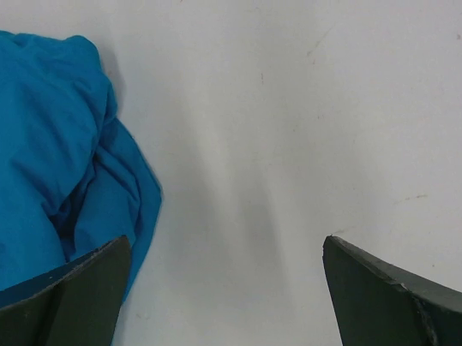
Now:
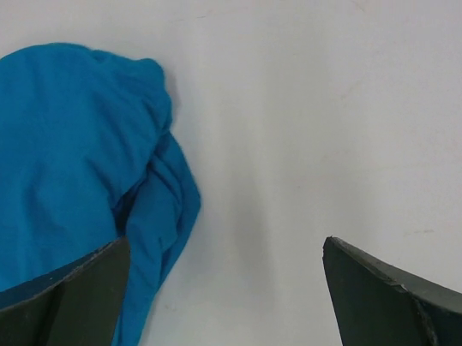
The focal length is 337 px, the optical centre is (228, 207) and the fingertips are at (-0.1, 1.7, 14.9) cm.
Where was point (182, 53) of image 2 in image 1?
[118, 26]
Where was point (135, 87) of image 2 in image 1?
[64, 71]
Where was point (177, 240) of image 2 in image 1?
[136, 241]
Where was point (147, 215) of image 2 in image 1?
[96, 218]
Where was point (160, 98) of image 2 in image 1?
[96, 81]
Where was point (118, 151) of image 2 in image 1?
[52, 148]
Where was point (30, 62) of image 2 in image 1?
out of view
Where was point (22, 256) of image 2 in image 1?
out of view
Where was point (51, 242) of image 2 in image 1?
out of view
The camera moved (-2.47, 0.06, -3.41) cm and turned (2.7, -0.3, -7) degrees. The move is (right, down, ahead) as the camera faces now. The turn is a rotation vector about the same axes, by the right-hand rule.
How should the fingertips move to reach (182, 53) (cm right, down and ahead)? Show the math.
In image 1: (118, 26)
Lens distortion: small
With the camera's turn undone = (118, 26) rotated by (-2.7, 0.3, 7) degrees = (144, 35)
Disparity in x = 144 − 182 = -38 px
Pixels from centre = 144 − 228 = -84 px
Depth = (focal length × move right − pixels from centre × move ahead) / disparity = (337 × (-2.47) − (-84) × (-3.41)) / (-38) = (-832.39 − 286.44) / (-38) = -1118.83 / (-38) = 29.4 cm
Right of the camera ≈ -4.1 cm
Down from the camera ≈ -13.7 cm
Offset = (right, down, depth) − fingertips = (-4.1, -13.7, 29.4) − (-0.1, 1.7, 14.9) = (-4.0, -15.4, 14.5) cm
Between the fingers? no
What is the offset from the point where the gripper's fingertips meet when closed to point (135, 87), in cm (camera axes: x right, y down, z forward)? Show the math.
In image 1: (64, 71)
Lens distortion: small
With the camera's turn undone = (64, 71) rotated by (-2.7, 0.3, 7) degrees = (86, 71)
Disparity in x = 86 − 135 = -49 px
Pixels from centre = 86 − 228 = -142 px
Depth = (focal length × move right − pixels from centre × move ahead) / disparity = (337 × (-2.47) − (-142) × (-3.41)) / (-49) = (-832.39 − 484.22) / (-49) = -1316.61 / (-49) = 26.9 cm
Right of the camera = (x − centre x) × depth / focal length = (135 − 228) × 26.9 / 337 = -7.4 cm
Down from the camera = (y − centre y) × depth / focal length = (87 − 207) × 26.9 / 337 = -9.6 cm
Offset = (right, down, depth) − fingertips = (-7.4, -9.6, 26.9) − (-0.1, 1.7, 14.9) = (-7.3, -11.3, 12.0) cm
Between the fingers? no
